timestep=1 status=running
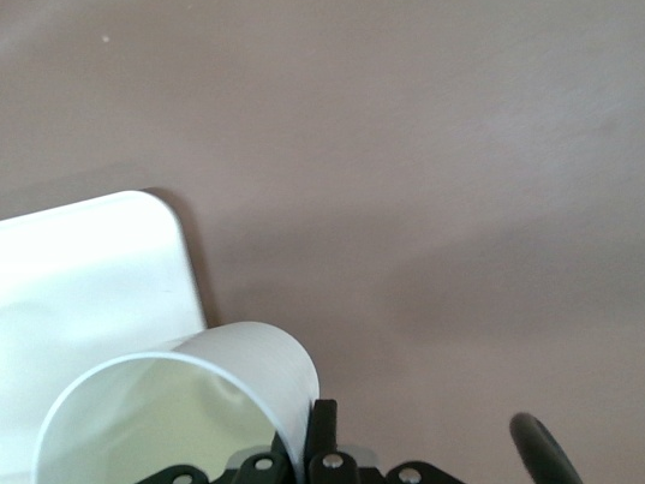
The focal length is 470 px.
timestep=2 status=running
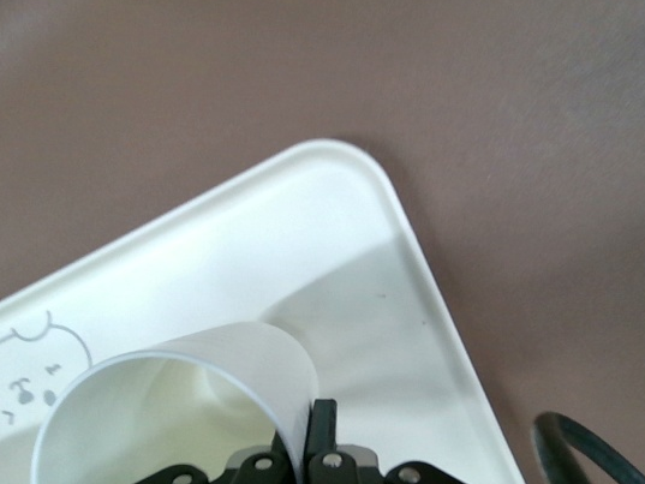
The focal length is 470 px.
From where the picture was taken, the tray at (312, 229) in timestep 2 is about 8 inches away.
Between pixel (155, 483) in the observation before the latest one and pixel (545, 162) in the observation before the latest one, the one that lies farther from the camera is pixel (545, 162) in the observation before the latest one.
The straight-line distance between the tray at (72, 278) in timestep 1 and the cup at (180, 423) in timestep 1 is 9 inches.
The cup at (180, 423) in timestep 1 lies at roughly 7 inches from the camera.
